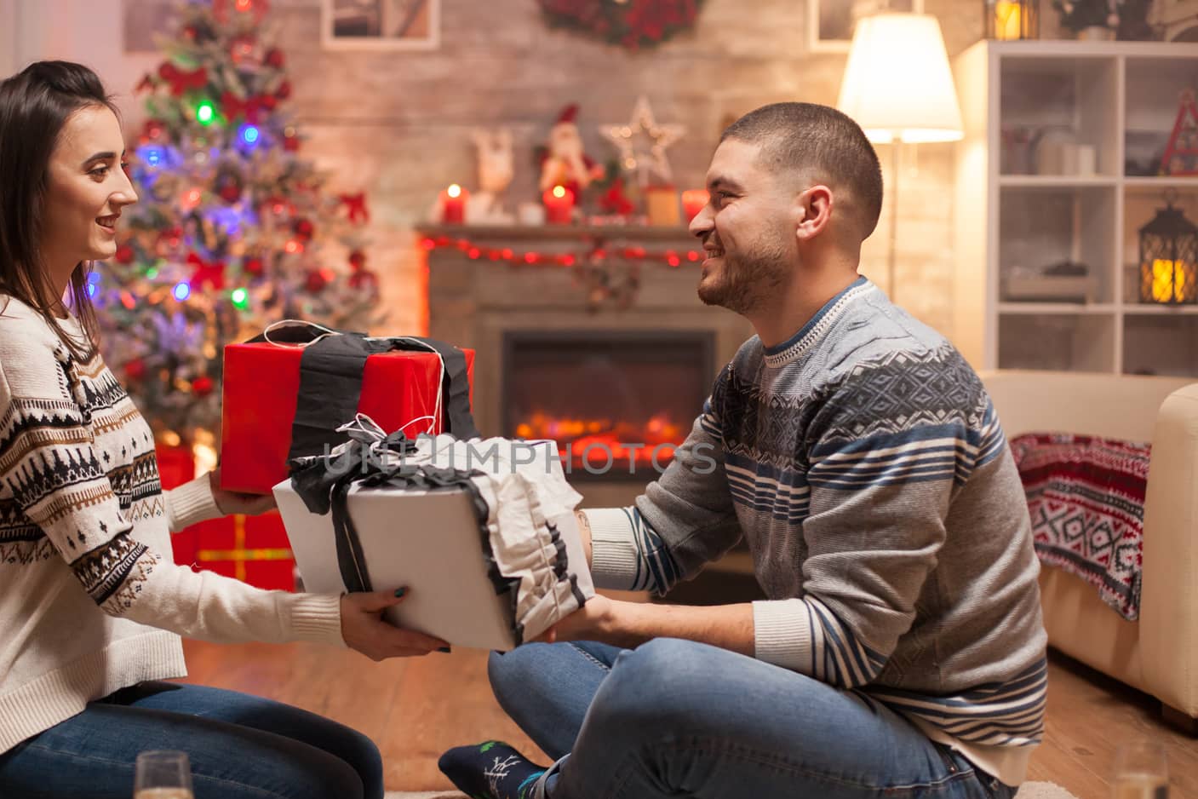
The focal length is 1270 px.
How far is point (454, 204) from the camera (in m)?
4.715
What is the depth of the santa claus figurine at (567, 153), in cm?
479.3
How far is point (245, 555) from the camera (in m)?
3.621
